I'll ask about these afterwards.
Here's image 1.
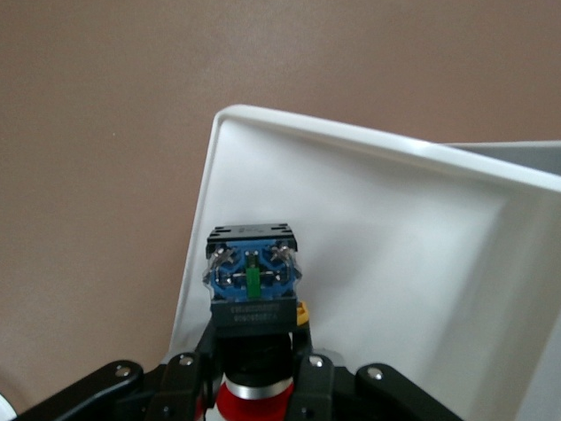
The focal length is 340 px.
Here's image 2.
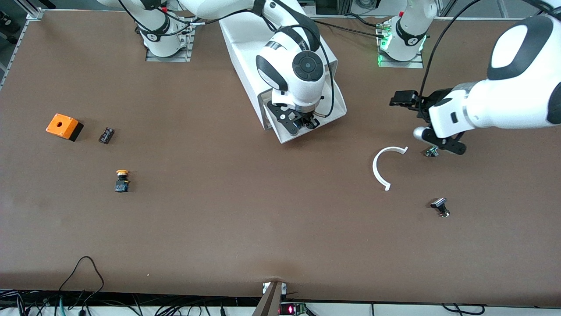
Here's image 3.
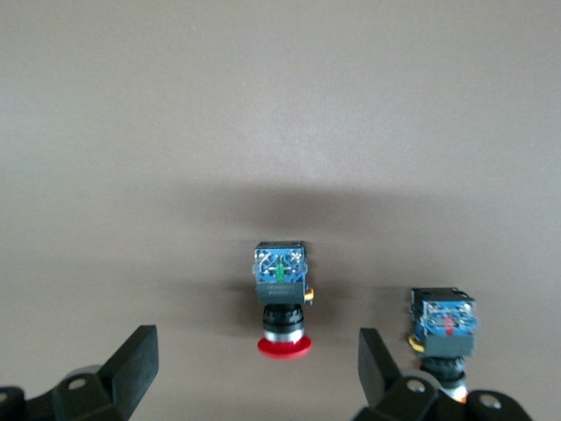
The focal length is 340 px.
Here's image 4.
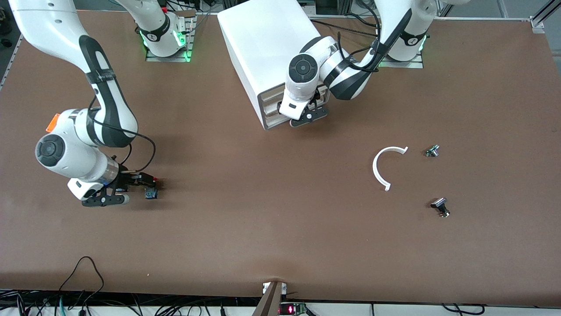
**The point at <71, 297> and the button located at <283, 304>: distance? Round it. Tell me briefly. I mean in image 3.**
Just about 0.17 meters.

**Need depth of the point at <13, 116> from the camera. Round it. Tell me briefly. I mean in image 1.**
Roughly 0.28 meters from the viewpoint.

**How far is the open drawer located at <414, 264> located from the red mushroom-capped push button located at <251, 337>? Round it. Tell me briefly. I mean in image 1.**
0.09 meters or so.

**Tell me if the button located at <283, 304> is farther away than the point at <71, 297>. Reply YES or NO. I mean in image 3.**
NO

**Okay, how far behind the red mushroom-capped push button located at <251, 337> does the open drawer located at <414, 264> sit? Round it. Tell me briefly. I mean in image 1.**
My estimate is 0.03 meters.

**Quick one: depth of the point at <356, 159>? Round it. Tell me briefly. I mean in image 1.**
0.14 meters.

